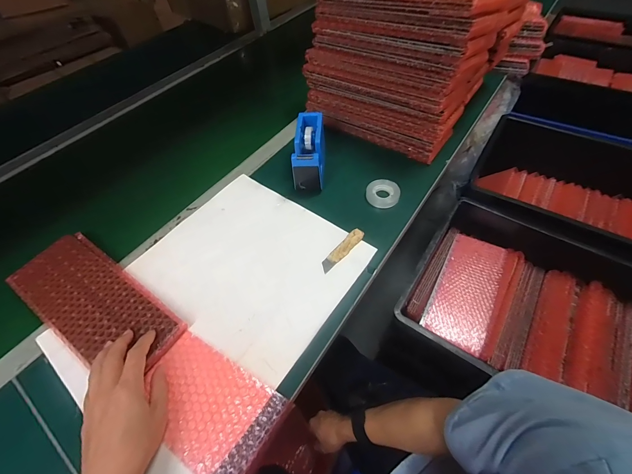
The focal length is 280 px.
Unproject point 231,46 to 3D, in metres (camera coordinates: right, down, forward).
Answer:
(-0.264, -0.593, 0.885)

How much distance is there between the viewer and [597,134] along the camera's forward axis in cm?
126.6

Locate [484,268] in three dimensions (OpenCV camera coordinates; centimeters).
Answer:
(43.2, 8.0, 72.9)

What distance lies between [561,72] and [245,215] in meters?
1.760

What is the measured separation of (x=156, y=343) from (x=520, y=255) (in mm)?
873

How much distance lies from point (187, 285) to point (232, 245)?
87 millimetres

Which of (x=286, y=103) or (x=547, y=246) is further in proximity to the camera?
(x=286, y=103)

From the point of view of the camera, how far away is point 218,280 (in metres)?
0.411

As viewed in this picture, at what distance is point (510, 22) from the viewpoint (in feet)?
1.742

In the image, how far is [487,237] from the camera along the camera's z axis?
828 mm

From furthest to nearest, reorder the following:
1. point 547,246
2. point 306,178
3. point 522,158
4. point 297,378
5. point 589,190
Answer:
point 522,158 > point 589,190 > point 547,246 > point 306,178 > point 297,378

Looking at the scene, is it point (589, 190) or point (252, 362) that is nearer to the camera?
point (252, 362)

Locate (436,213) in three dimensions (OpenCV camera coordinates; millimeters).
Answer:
(588, -115, 1383)

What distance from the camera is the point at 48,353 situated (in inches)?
14.48

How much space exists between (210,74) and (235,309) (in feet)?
2.579

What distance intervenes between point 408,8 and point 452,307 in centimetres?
59.8

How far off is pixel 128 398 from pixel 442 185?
1455 mm

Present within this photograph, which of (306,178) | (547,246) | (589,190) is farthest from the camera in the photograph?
(589,190)

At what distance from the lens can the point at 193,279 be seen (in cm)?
40.9

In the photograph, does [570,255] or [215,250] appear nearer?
[215,250]

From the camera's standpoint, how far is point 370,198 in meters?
0.487

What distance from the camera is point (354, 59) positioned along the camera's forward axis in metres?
0.503

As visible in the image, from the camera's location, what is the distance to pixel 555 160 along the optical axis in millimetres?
1046
